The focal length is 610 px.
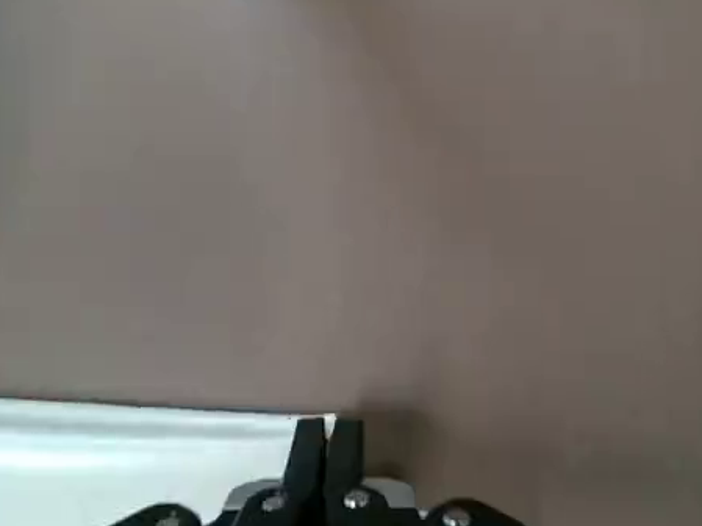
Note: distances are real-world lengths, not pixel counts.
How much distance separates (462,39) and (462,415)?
114 millimetres

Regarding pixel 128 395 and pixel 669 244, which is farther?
pixel 128 395

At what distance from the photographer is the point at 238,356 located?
18.2cm

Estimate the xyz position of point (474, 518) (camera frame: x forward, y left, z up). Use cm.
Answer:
(10.3, -2.1, -4.3)

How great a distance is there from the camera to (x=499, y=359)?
163mm

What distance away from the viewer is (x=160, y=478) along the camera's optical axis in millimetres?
178

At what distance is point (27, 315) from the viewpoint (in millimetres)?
204

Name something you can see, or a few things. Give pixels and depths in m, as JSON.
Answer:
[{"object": "tablecloth", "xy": [55, 437], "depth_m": 0.186}]

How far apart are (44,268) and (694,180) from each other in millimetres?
204

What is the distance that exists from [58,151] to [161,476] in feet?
0.391

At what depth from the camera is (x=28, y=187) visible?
21.6 centimetres

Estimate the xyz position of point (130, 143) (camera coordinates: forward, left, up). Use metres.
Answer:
(0.209, 0.076, 0.041)

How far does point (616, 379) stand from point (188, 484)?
0.121m

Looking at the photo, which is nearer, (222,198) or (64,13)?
(222,198)

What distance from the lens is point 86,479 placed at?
0.596 feet

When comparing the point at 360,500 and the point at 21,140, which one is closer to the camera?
the point at 360,500

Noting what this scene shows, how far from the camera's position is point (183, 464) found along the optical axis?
0.581 feet

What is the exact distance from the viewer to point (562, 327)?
0.161 m
